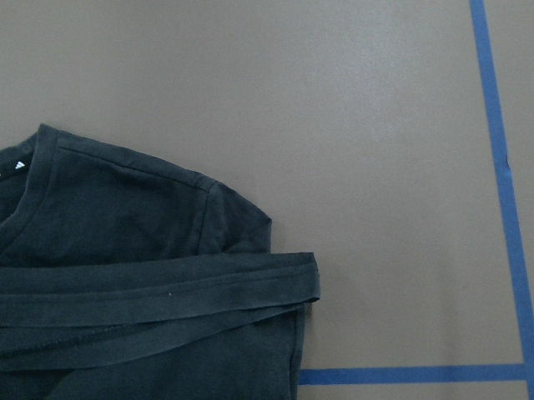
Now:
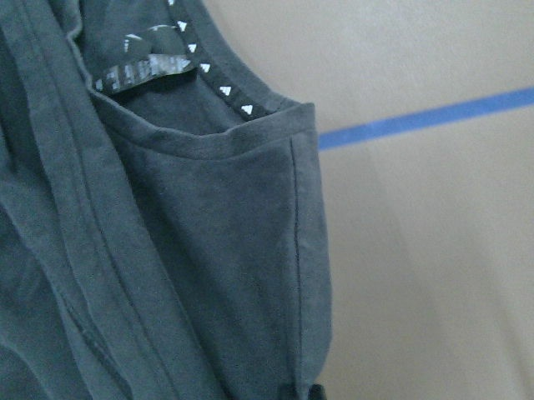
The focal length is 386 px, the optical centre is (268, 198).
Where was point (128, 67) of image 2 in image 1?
out of view
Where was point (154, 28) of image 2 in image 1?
out of view
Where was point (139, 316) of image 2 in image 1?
out of view
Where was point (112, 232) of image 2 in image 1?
out of view
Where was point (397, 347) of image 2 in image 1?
out of view
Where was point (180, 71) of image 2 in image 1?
out of view
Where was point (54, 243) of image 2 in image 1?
out of view
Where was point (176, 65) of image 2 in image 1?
out of view
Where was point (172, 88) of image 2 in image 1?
out of view
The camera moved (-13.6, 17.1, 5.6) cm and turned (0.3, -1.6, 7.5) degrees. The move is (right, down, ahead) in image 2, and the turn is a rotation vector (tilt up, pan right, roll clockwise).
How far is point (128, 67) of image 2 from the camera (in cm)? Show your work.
Same point in image 1: out of view, so can't triangulate
Depth ≈ 22.1 cm
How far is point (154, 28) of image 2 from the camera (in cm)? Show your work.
Same point in image 1: out of view, so can't triangulate
Depth ≈ 22.5 cm
